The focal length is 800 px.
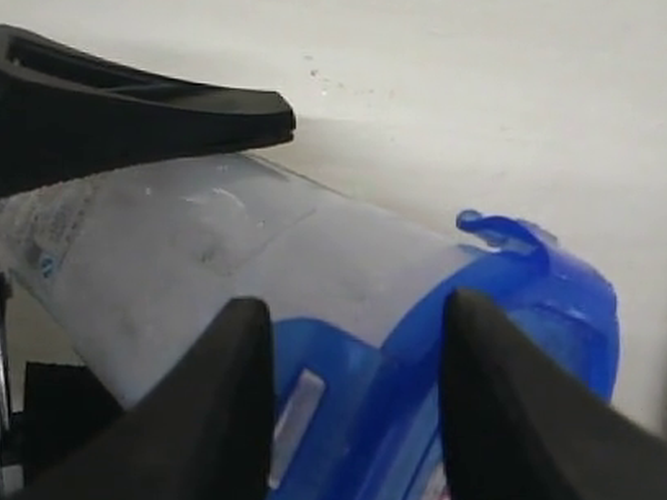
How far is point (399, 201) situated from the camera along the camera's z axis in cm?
26.2

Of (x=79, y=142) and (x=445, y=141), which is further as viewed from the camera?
(x=445, y=141)

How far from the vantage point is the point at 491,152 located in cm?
26.0

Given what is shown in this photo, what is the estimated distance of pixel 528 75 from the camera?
0.256 m

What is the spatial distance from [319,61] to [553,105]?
0.077 metres

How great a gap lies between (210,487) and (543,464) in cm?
2.9

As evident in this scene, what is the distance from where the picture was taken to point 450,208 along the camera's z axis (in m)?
0.262

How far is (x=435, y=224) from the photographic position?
10.37 inches

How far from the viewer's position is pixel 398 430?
0.375 feet

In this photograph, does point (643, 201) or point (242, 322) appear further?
point (643, 201)

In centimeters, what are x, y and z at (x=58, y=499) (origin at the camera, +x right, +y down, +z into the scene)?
(-2.2, 2.0, 6.8)

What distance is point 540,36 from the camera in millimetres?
254

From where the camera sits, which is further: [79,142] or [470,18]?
[470,18]

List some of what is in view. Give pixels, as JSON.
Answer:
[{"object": "lid", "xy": [537, 317]}]

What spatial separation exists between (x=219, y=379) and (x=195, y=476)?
21mm

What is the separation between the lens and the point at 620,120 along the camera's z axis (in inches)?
10.15

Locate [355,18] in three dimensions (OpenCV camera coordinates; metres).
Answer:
(0.007, -0.075, 0.254)

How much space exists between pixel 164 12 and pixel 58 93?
0.126m
